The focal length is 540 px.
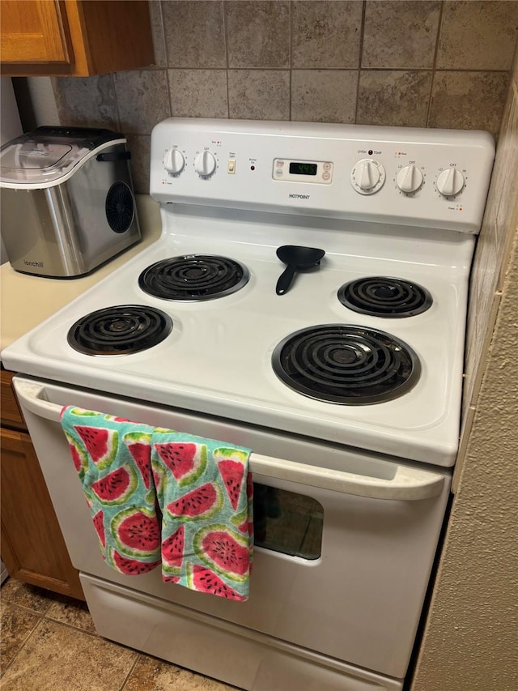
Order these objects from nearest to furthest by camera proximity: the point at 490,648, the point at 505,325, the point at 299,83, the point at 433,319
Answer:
the point at 505,325, the point at 490,648, the point at 433,319, the point at 299,83

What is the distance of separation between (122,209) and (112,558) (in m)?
0.79

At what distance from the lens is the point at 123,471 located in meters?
0.84

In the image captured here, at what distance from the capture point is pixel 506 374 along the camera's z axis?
1.87 ft

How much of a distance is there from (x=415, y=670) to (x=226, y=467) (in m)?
0.50

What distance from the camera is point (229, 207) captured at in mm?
1219

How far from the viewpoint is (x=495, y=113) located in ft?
3.45

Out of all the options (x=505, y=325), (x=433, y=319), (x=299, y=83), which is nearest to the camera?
(x=505, y=325)

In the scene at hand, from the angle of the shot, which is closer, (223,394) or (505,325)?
(505,325)

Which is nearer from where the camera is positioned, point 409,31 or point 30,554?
point 409,31

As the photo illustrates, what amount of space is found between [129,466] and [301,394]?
11.6 inches

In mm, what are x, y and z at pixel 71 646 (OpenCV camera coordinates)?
(-466, 747, 1337)

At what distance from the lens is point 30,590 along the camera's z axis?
57.7 inches

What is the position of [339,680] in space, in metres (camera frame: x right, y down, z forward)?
(0.15, 0.63, 1.01)

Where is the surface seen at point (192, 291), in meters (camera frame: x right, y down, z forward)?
(-0.13, -0.11, 1.06)

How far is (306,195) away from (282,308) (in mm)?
276

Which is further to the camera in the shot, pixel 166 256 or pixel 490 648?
pixel 166 256

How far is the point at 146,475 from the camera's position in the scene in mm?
840

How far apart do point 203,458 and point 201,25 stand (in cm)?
94

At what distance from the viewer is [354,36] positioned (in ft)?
3.53

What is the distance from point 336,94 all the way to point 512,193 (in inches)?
27.8

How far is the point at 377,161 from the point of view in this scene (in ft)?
3.50

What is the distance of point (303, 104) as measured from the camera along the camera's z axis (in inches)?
46.1
